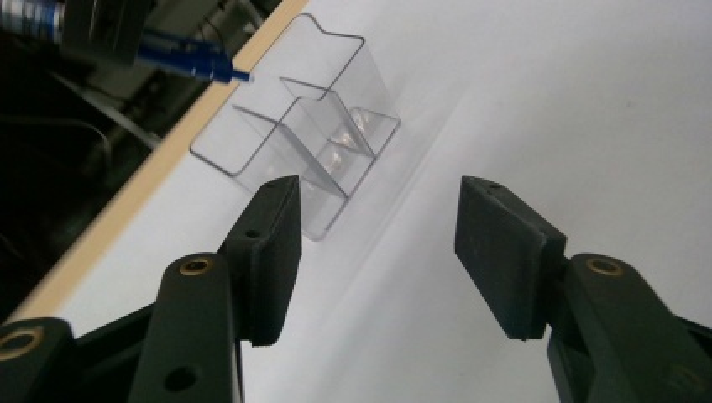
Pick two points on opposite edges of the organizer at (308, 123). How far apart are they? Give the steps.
True size ~ 11.5 cm
Edge pixels: (263, 181), (365, 41)
Size in the image = sqrt((365 - 263)**2 + (181 - 41)**2) = 173 px
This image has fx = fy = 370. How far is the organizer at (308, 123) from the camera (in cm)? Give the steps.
Distance from the camera = focal length * true size / size in the image = 370 * 11.5 / 173 = 24.6 cm
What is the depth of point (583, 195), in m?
0.225
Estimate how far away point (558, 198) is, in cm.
23.1
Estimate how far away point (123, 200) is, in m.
0.458
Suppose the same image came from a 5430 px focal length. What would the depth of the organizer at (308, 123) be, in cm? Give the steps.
Distance from the camera = focal length * true size / size in the image = 5430 * 11.5 / 173 = 361.0 cm
